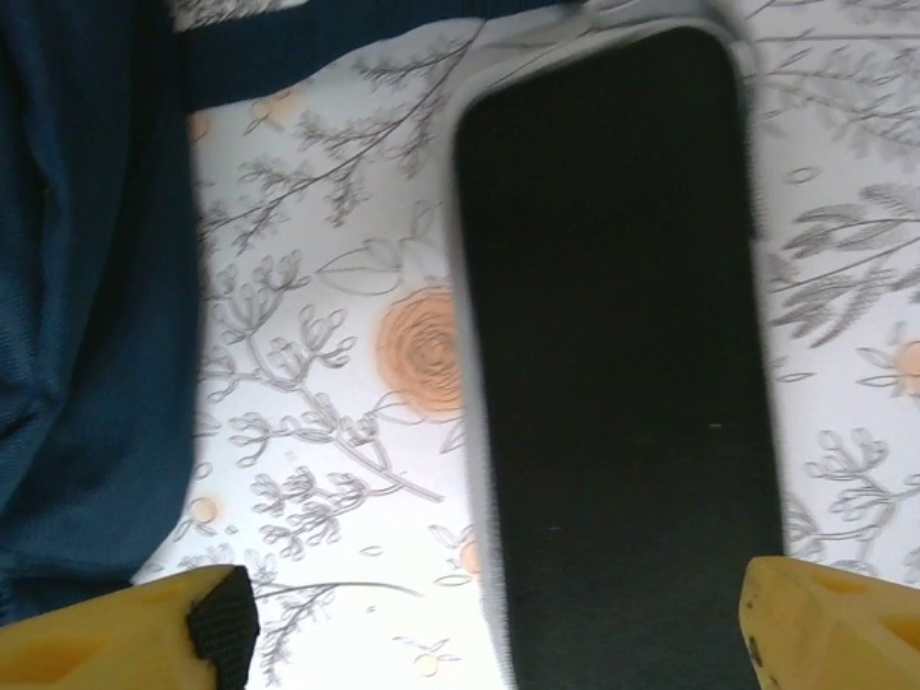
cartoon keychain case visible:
No.
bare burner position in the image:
Bare burner not found.
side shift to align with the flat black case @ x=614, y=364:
Right: 3.2 cm.
